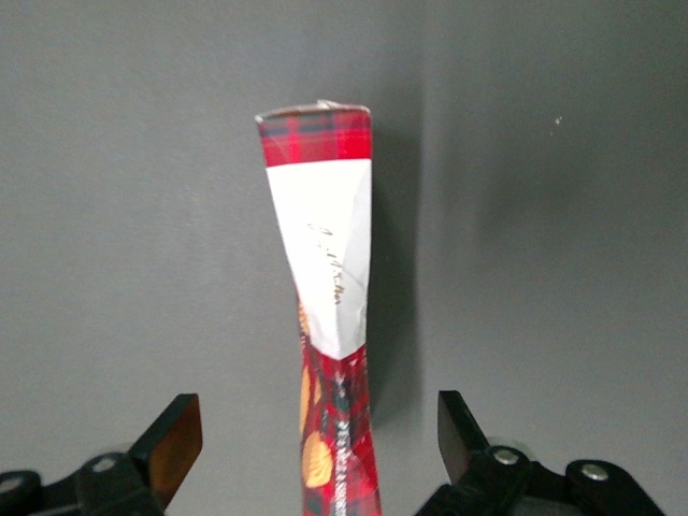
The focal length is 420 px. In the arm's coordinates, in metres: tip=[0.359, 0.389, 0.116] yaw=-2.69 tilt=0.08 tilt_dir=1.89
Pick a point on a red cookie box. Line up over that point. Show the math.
Red cookie box: at (325, 312)
Spot straight below the gripper: (317, 383)
Error right in the image: about 0.004 m
Error up in the image: about 0.033 m
Image right, in the arm's axes = (cos(yaw), sin(yaw)) = (cos(-2.69), sin(-2.69)) = (-0.900, -0.436)
Image up, in the arm's axes = (-sin(yaw), cos(yaw)) = (0.436, -0.900)
Move = error right * image right + error up * image up = 0.004 * (-0.900, -0.436) + 0.033 * (0.436, -0.900) = (0.011, -0.031) m
Goal = tip + move = (0.359, 0.389) + (0.011, -0.031) = (0.370, 0.358) m
Length of the move = sqrt(0.011^2 + (-0.031)^2) = 0.033 m
Lined up before moving (within 0.02 m)? 0.033 >= 0.02, so no
